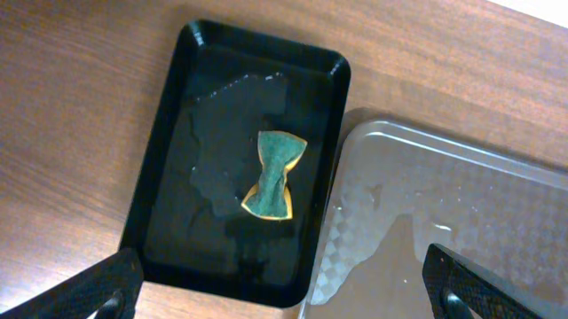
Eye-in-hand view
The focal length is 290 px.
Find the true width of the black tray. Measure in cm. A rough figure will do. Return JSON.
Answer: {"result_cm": 20}
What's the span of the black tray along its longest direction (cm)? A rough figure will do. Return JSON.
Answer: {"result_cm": 28}
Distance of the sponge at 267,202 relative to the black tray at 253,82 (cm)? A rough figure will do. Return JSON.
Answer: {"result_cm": 14}
